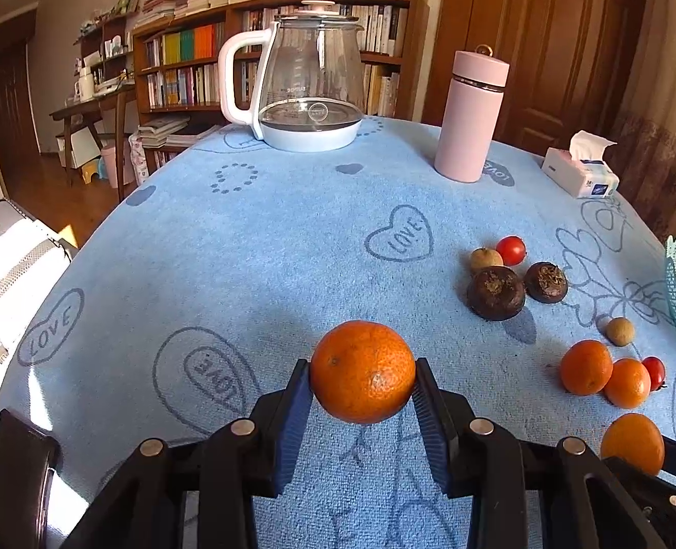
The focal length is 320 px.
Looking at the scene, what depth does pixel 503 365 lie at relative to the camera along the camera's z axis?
179 mm

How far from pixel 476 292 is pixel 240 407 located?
0.169m

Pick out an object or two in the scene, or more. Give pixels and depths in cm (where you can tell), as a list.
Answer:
- glass kettle (309, 81)
- blue tablecloth (263, 256): 23.8 cm
- orange (363, 371): 9.9 cm

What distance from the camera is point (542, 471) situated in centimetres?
5.5

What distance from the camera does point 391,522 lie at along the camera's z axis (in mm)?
111

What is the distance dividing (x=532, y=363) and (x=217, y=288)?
0.742ft

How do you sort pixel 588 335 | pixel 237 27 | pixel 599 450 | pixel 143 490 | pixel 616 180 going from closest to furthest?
pixel 143 490
pixel 599 450
pixel 588 335
pixel 616 180
pixel 237 27

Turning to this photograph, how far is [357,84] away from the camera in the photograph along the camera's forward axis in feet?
1.250

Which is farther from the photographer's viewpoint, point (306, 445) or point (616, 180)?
point (616, 180)

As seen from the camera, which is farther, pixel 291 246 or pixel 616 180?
pixel 616 180

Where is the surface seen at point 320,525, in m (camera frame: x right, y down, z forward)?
(-0.010, 0.114, 0.110)

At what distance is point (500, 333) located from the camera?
0.199 m

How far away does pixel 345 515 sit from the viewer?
114 mm

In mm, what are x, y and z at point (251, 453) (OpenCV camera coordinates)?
(-23, 46, 70)

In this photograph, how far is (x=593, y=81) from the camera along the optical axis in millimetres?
770

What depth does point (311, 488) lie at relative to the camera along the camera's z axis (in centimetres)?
12.4

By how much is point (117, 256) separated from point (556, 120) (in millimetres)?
1448

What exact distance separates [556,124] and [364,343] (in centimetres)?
139.9
